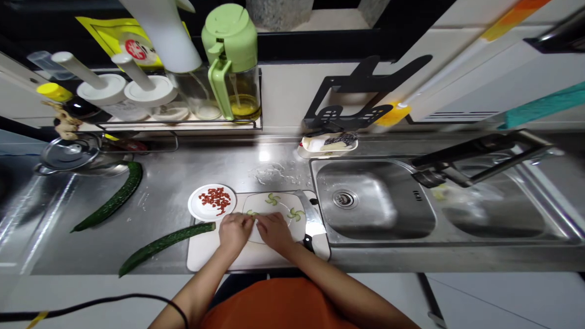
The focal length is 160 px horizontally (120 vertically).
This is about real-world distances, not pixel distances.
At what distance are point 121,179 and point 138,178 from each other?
0.097m

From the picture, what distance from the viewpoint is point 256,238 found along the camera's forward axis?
1.429 ft

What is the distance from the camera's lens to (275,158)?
576mm

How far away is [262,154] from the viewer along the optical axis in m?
0.581

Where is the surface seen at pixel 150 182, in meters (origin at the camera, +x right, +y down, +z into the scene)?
(-0.498, 0.085, 0.455)

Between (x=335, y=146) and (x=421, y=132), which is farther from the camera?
(x=421, y=132)

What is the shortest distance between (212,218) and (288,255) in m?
0.241

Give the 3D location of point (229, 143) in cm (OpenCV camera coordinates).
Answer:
(-24.8, -10.8, 57.2)

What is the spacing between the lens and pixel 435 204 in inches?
25.60

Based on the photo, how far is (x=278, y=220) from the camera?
41.4 cm

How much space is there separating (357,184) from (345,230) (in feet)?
0.890

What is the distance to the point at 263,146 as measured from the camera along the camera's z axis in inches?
23.29

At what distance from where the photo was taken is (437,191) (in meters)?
0.824

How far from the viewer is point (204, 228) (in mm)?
392

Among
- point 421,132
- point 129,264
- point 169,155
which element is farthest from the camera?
point 421,132

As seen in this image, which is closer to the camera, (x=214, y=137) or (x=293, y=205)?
(x=293, y=205)

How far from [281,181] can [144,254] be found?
18.40 inches

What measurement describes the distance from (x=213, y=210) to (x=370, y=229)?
0.624 m

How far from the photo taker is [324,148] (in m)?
0.567

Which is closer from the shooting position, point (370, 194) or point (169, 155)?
point (169, 155)

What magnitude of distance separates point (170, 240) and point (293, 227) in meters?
0.347

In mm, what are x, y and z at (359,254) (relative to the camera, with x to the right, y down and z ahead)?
(178, 332, 497)

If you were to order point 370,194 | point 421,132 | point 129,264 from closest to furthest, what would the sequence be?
1. point 129,264
2. point 421,132
3. point 370,194
